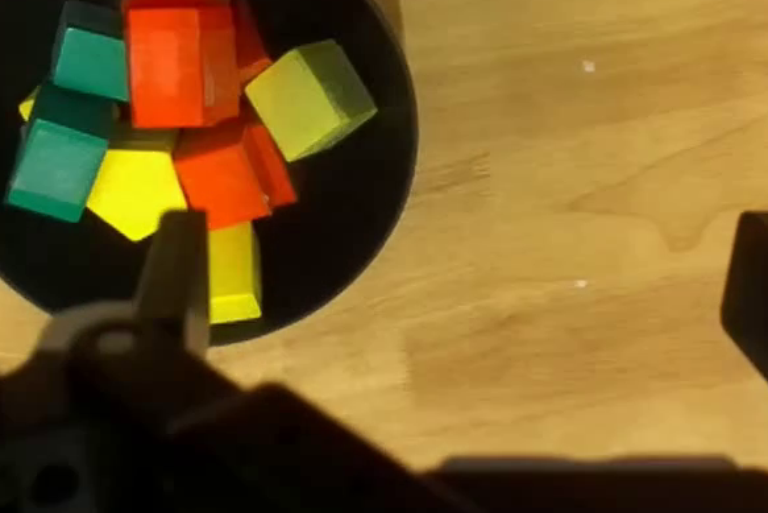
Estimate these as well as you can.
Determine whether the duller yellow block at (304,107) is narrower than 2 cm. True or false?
False
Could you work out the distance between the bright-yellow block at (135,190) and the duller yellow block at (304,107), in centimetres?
7.2
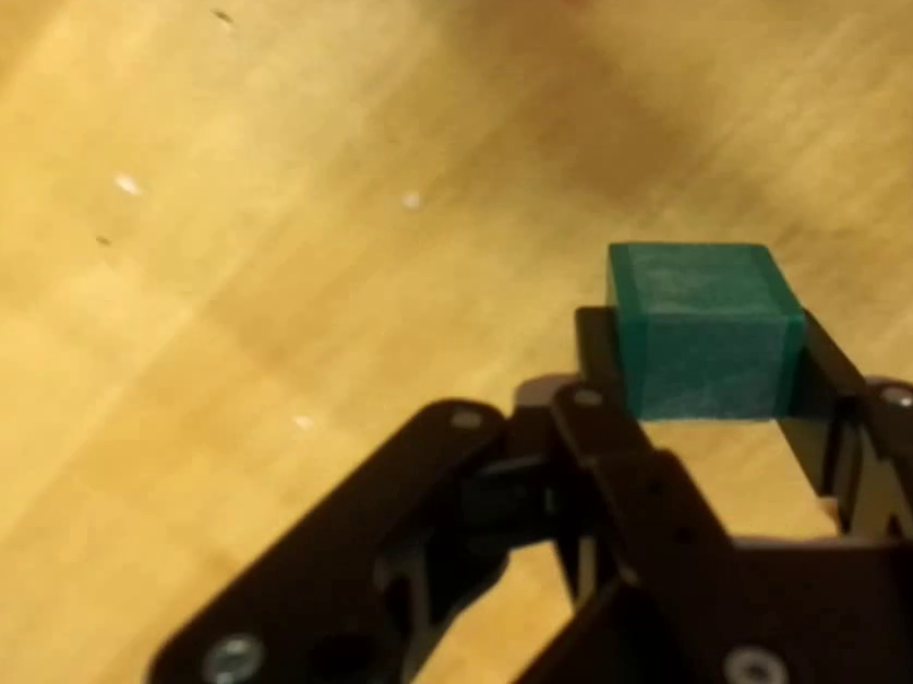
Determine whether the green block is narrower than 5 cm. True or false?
True
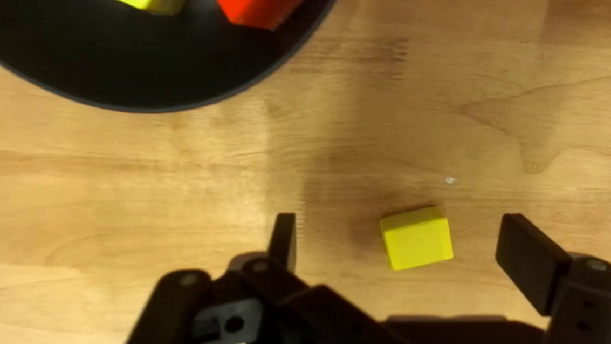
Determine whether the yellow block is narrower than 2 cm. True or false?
False
